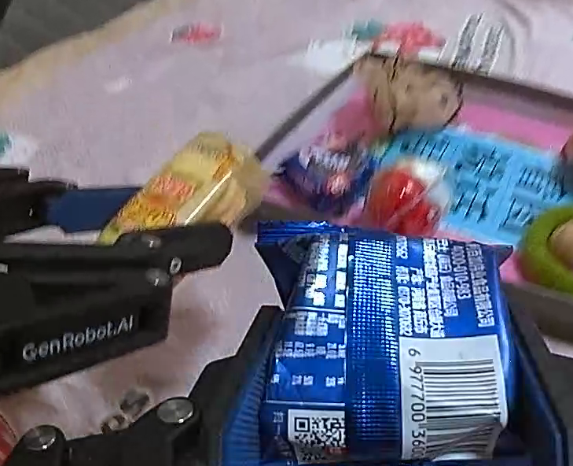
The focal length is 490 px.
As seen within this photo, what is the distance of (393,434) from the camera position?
9.0cm

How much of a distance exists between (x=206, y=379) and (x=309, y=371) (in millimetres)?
21

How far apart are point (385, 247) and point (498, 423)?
0.049 metres

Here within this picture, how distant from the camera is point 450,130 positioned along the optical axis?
1.287 feet

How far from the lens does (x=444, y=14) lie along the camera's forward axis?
0.578 meters

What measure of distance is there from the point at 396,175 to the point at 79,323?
22.3 cm

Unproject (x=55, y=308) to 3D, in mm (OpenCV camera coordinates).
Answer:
(-55, 18, 103)

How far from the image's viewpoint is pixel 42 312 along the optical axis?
0.327 feet

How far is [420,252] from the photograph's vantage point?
0.369 feet

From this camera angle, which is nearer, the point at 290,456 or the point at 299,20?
the point at 290,456

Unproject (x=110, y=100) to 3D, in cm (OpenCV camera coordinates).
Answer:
(-20.2, -14.0, 50.0)

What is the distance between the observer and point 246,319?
28.8 centimetres

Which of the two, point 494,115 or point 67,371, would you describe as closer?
point 67,371

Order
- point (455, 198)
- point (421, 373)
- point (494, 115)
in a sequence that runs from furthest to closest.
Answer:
point (494, 115), point (455, 198), point (421, 373)

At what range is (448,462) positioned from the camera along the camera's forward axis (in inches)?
3.56

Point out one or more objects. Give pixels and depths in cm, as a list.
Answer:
- blue snack packet [392, 350]: 9.7 cm

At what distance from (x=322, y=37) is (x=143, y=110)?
0.769ft

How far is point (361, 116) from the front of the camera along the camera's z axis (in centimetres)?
42.3
